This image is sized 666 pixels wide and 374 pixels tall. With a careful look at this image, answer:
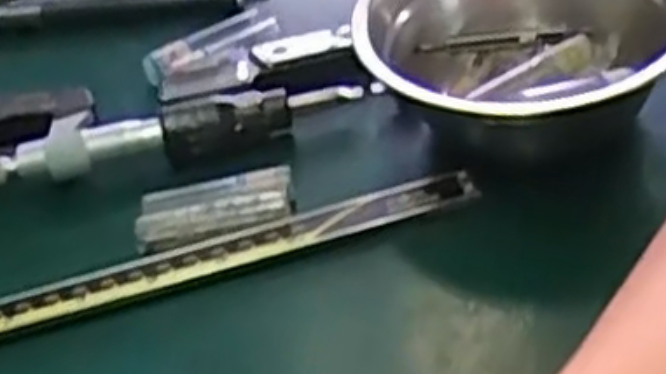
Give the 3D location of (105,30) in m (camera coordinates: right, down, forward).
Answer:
(-0.103, -0.071, 0.537)

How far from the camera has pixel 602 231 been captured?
0.41 m

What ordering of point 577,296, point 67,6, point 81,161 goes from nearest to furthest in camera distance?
point 577,296 → point 81,161 → point 67,6

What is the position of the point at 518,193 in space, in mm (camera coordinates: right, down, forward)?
(67, 2, 418)

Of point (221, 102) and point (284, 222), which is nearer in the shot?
point (284, 222)

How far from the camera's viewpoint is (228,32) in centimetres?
51.2

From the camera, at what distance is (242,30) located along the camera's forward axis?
20.25 inches

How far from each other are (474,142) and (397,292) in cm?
6.3

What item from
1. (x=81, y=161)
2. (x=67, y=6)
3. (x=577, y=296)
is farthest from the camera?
(x=67, y=6)

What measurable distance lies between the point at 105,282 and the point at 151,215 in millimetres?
32

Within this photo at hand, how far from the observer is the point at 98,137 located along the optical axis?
0.46 meters

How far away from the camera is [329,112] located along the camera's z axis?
47.6cm

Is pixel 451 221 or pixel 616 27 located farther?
pixel 616 27

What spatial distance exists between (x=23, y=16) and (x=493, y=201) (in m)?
0.26

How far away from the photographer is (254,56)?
0.49 m

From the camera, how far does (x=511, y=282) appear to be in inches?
16.00

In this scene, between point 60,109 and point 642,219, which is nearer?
point 642,219

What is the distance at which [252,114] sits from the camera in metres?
0.46

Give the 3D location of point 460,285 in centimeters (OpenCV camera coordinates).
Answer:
(4.5, 3.5, 40.7)

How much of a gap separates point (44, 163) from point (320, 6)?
22.9 centimetres

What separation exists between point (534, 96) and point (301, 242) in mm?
100

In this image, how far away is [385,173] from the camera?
463 mm
